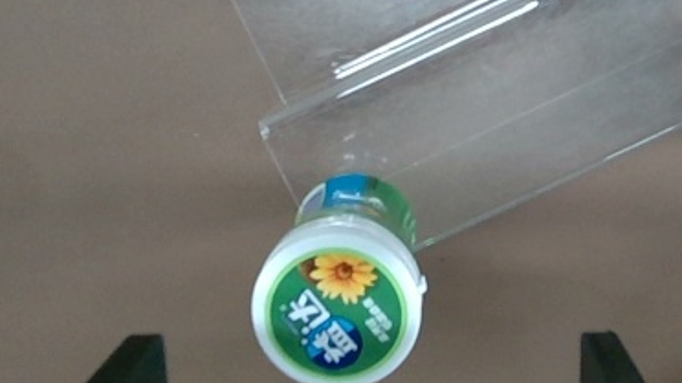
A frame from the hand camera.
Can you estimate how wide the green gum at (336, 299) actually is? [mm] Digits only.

53

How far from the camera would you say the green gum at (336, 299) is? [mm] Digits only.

223

